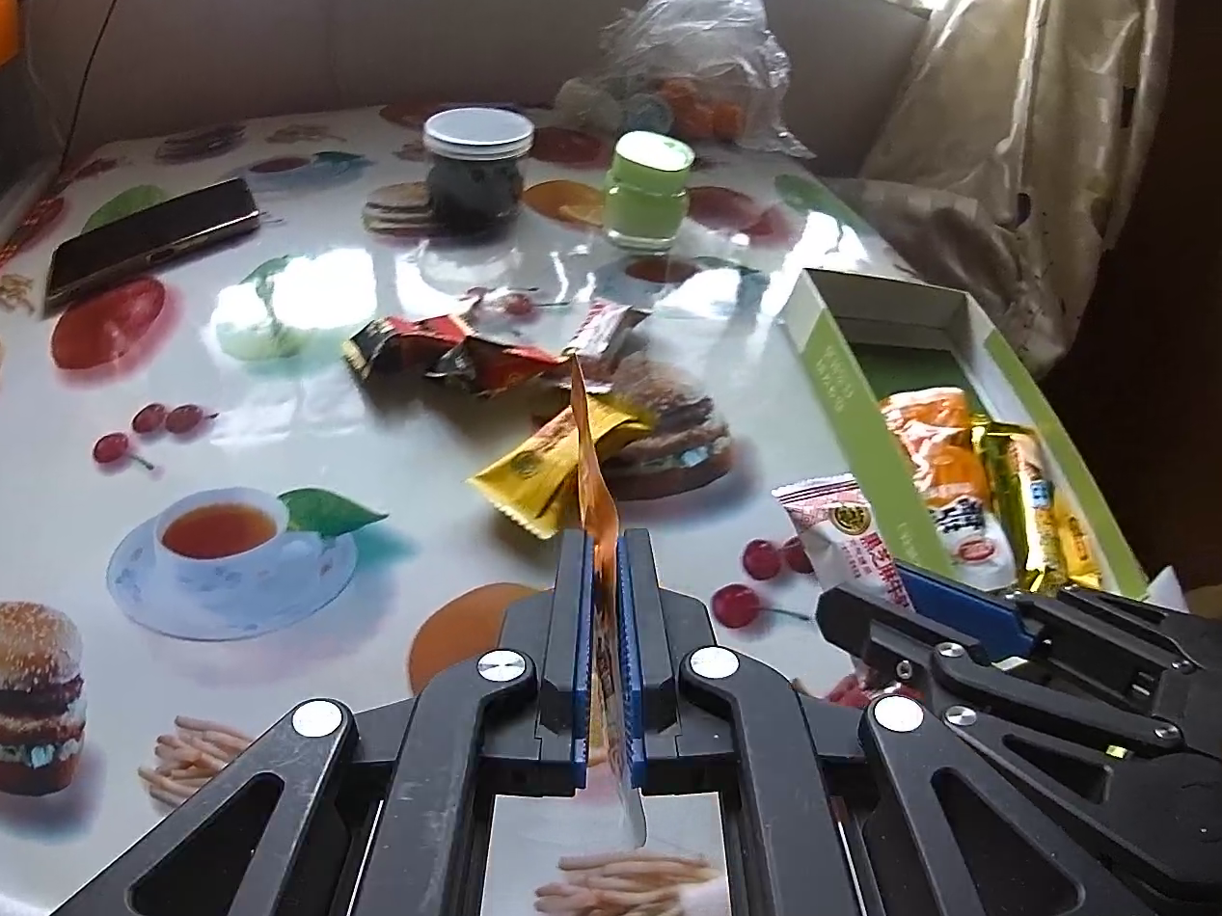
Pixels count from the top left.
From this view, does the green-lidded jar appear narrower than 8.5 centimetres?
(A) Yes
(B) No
A
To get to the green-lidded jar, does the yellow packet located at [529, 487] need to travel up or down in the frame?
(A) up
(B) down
A
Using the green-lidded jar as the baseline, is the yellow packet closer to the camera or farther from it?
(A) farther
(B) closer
B
